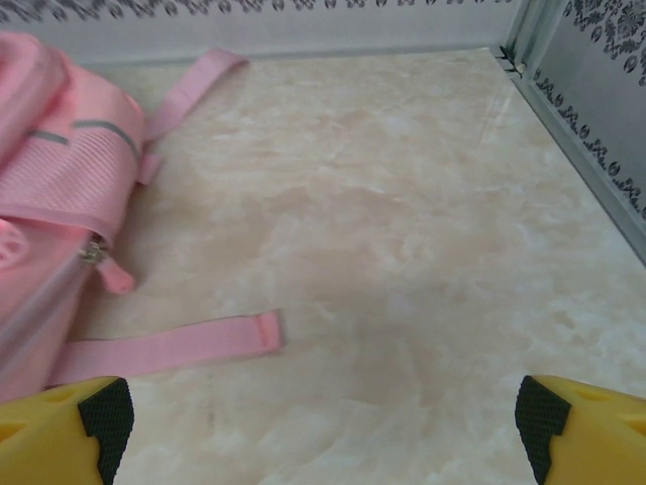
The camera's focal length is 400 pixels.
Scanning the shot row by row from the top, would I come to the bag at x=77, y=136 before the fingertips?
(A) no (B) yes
(B) yes
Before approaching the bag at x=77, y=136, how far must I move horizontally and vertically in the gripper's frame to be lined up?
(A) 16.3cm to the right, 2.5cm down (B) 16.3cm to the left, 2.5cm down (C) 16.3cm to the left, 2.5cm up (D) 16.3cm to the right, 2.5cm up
(C) 16.3cm to the left, 2.5cm up
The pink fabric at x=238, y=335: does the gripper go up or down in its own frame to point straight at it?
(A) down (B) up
(A) down
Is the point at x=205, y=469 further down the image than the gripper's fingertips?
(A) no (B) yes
(B) yes
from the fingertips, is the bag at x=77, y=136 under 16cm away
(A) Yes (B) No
(B) No
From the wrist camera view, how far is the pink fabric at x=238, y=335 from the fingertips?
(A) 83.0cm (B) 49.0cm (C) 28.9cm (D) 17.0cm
(D) 17.0cm
